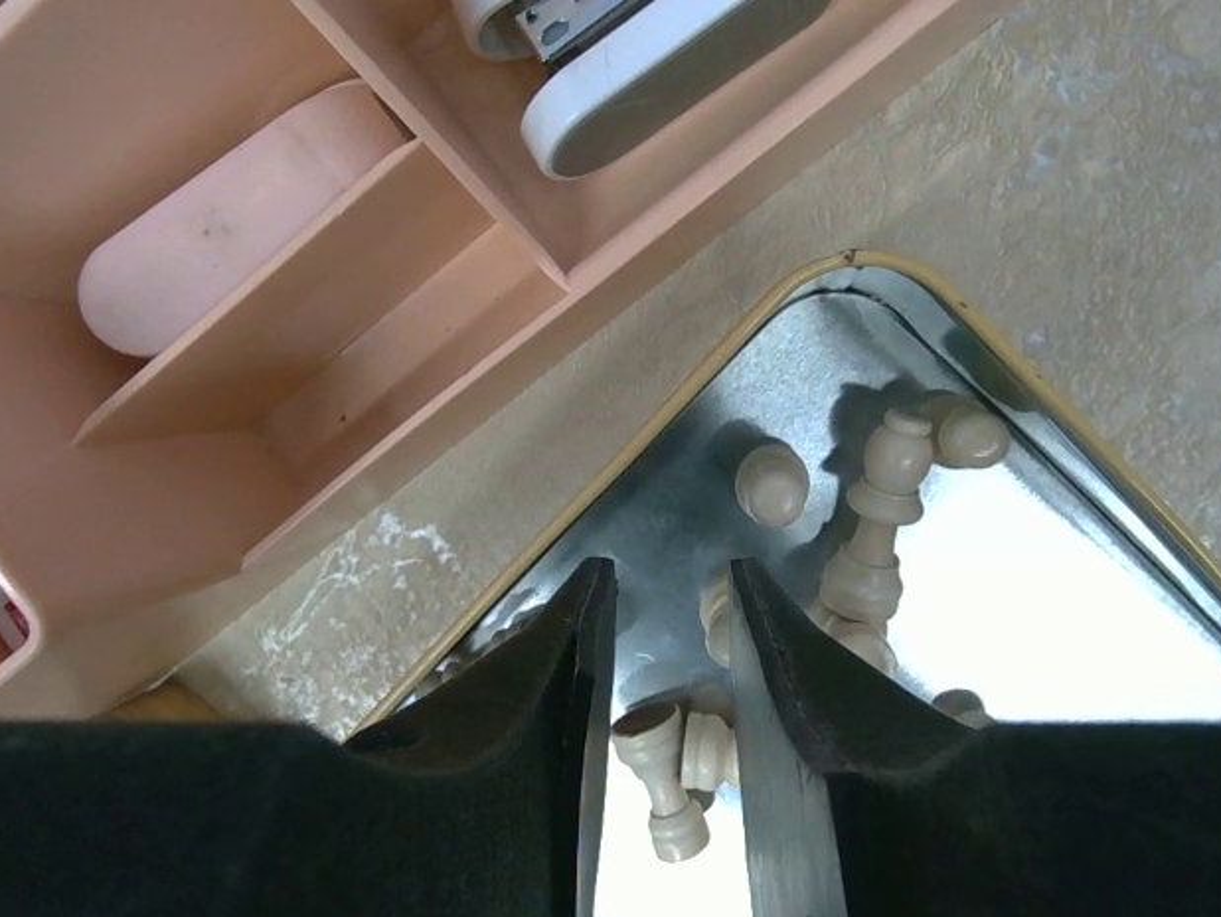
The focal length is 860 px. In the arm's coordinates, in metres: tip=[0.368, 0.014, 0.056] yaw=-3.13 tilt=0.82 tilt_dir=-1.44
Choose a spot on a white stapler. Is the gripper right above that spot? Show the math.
White stapler: at (637, 54)
Where the gripper would land: (698, 540)
Offset right in the image: about -0.003 m
Offset up in the image: about 0.084 m
Image right, in the arm's axes = (cos(yaw), sin(yaw)) = (cos(-3.13), sin(-3.13)) = (-1.000, -0.012)
Image up, in the arm's axes = (-sin(yaw), cos(yaw)) = (0.012, -1.000)
Move = offset right * image right + offset up * image up = -0.003 * (-1.000, -0.012) + 0.084 * (0.012, -1.000) = (0.004, -0.084) m
Target = tip + move = (0.368, 0.014) + (0.004, -0.084) = (0.372, -0.070) m
Length of the move = sqrt(0.004^2 + (-0.084)^2) = 0.084 m
Lined up (within 0.02 m)? 0.084 >= 0.02, so no
